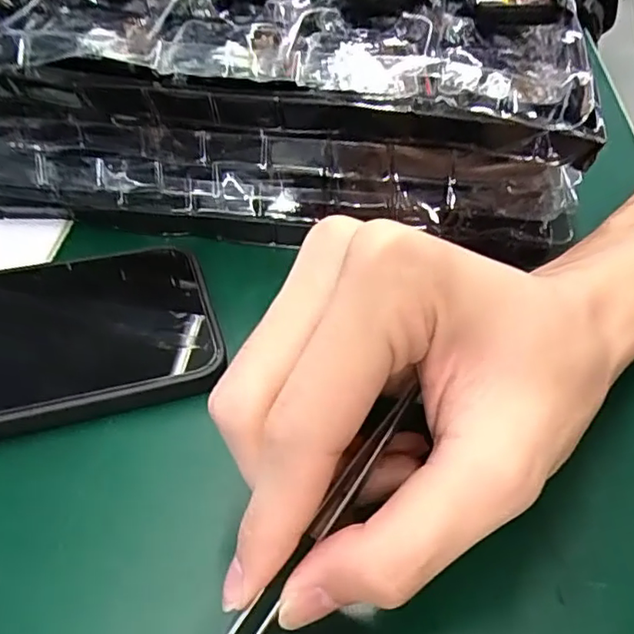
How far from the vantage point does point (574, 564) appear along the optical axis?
0.172m

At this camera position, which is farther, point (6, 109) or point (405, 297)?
point (6, 109)

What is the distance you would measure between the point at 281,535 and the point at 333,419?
32mm

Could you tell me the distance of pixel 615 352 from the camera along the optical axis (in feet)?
0.576

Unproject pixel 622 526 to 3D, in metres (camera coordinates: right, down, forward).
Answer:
(0.101, 0.069, 0.181)

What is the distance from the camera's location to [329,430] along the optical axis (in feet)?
0.450

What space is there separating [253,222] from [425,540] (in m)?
0.182

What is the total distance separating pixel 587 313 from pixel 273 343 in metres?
0.096

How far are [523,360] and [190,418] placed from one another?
0.412 feet

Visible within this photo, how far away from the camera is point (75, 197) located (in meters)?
0.281

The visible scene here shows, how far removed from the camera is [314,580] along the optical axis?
13.9cm

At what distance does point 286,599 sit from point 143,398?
3.93 inches

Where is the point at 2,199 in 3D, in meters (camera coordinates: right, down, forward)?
(-0.138, -0.050, 0.289)

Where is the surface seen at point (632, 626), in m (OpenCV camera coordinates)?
(0.094, 0.092, 0.158)

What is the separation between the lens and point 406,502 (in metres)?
0.139

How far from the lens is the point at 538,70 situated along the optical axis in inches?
10.13

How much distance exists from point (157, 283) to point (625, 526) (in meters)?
0.240

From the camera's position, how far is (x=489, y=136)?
0.767 ft

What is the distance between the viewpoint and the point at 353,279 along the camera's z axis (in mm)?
141

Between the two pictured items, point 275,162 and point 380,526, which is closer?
point 380,526

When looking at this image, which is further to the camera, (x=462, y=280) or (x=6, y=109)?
(x=6, y=109)

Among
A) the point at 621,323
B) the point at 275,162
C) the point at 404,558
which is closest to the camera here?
the point at 404,558

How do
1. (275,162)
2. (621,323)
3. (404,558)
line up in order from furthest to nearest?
(275,162) > (621,323) > (404,558)
